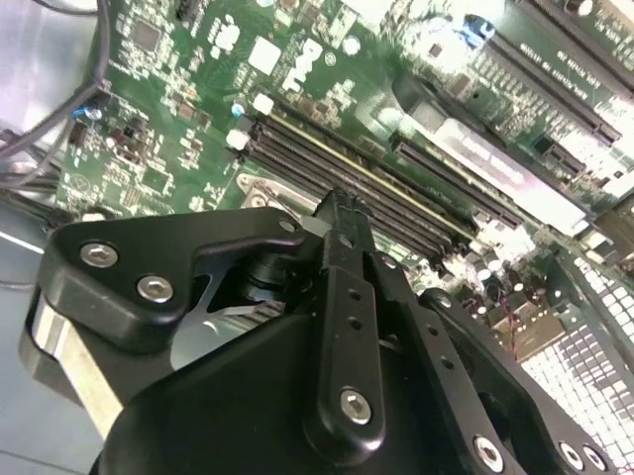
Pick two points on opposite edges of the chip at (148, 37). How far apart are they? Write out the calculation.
Actual size: about 1.2 cm
Edge pixels: (133, 30), (158, 42)
Apparent size = sqrt((158 - 133)^2 + (42 - 30)^2) = 28 px
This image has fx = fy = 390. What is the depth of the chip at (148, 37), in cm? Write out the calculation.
Distance from the camera = focal length * actual size / apparent size = 390 * 1.2 / 28 = 16.7 cm
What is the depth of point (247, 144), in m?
0.21
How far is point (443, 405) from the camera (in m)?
0.07
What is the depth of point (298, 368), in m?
0.07
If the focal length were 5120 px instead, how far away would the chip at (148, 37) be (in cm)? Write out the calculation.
Distance from the camera = focal length * actual size / apparent size = 5120 * 1.2 / 28 = 219.4 cm
